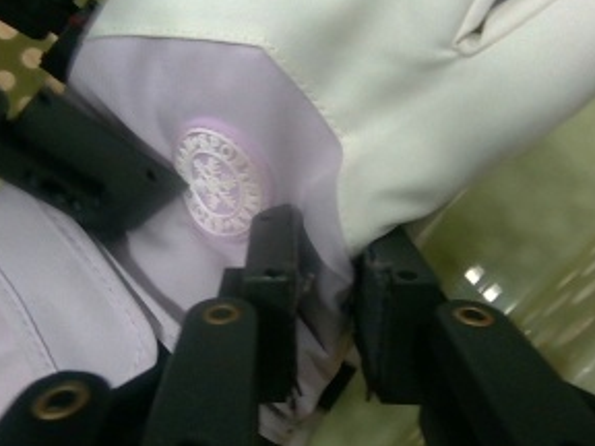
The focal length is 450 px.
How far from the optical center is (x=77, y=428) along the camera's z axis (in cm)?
4.9

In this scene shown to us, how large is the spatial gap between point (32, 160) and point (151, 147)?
0.026 meters

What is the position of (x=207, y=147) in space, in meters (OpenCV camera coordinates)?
(-0.019, -0.015, 0.092)

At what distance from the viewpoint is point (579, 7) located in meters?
0.071

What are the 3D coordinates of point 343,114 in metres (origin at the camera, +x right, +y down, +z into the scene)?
(0.008, -0.020, 0.083)

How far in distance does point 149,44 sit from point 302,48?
0.031 metres

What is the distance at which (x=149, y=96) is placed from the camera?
0.093 metres

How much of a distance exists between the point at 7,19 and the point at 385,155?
11.2 centimetres

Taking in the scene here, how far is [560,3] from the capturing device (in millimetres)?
71

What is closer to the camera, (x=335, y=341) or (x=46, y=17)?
(x=335, y=341)

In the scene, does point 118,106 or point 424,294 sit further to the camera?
point 118,106

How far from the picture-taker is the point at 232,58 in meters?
0.085

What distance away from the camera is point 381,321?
78mm

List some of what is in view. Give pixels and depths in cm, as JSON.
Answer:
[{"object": "round embroidered badge", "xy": [222, 182], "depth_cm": 9.3}, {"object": "glove", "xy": [416, 91], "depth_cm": 7.9}]

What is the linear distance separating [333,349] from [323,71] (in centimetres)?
5.7

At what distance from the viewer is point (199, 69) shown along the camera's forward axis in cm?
8.7

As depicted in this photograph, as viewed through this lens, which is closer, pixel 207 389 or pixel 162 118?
pixel 207 389

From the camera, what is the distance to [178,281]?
9.5 centimetres
